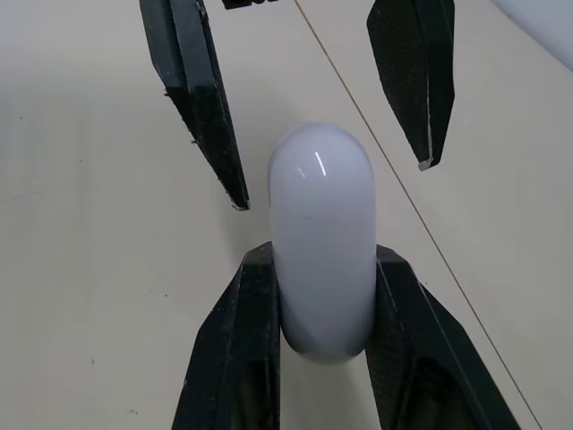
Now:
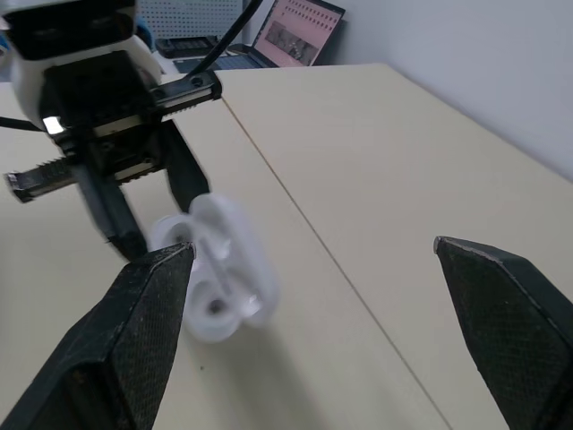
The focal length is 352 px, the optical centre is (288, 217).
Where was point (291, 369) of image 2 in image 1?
hidden
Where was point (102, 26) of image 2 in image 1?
moved
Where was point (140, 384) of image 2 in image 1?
on the gripper
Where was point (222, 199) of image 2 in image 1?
moved
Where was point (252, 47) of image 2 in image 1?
out of view
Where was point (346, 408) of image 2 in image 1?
hidden
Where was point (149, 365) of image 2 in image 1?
on the gripper
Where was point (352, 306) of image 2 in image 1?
[437, 265]
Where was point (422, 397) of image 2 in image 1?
[513, 386]
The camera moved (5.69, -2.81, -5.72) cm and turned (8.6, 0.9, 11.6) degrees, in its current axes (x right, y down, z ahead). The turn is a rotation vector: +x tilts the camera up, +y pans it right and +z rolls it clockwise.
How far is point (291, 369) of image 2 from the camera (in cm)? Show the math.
Same point in image 1: hidden, so can't triangulate
Depth by eye ~ 25.6 cm
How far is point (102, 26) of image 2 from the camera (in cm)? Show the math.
Same point in image 1: it moved, so can't triangulate
Depth by eye ~ 13.1 cm
